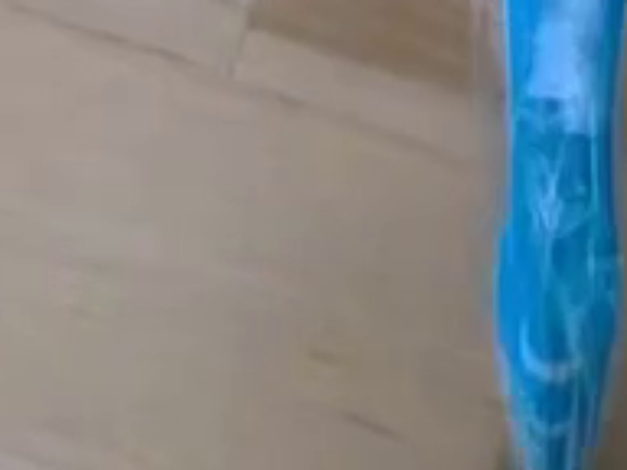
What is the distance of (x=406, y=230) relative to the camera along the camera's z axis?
10.6 centimetres

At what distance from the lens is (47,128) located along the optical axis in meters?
0.11

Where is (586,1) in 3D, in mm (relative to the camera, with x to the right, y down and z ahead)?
(24, -21, 94)

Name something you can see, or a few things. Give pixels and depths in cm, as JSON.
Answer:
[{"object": "blue handle", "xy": [553, 461], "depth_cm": 9.6}]

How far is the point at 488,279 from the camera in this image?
104 mm

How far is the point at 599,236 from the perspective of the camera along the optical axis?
0.10 metres

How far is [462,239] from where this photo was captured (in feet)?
0.34

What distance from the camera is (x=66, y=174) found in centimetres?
11.2

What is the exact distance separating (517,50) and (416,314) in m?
0.03

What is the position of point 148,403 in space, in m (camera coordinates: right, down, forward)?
(-0.016, 0.017, 0.110)

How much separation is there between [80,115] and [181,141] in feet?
0.04

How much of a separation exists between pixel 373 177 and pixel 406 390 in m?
0.02

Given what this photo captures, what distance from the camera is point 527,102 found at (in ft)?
0.32

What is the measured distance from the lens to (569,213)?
93 mm

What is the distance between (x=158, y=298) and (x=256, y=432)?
0.02 m
